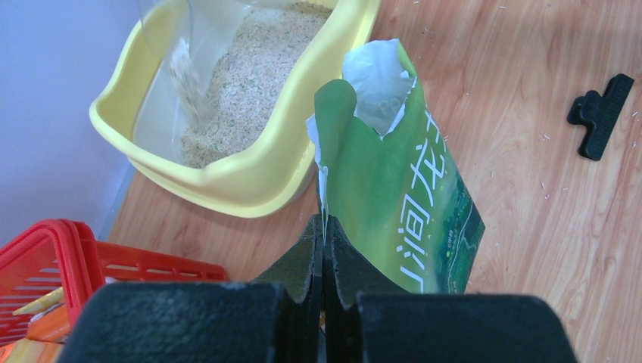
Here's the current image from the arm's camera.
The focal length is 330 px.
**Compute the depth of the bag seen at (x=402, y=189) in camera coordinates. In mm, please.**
Its depth is about 217 mm.

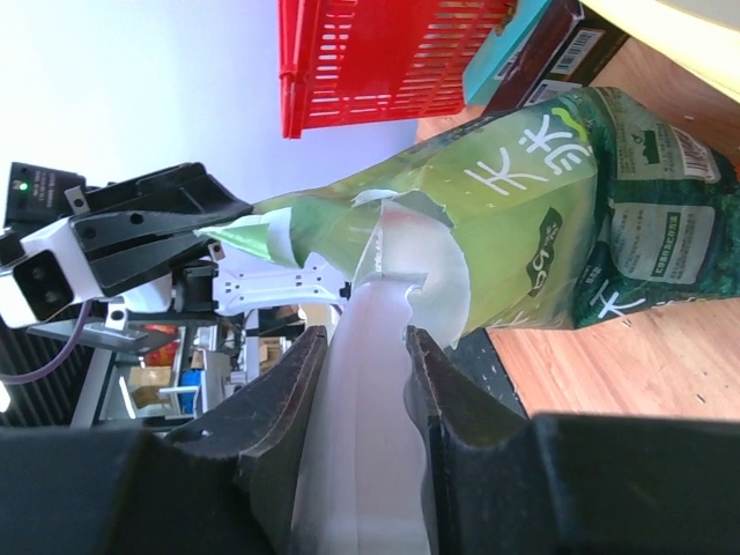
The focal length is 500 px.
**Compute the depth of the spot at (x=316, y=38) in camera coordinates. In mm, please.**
Its depth is about 458 mm.

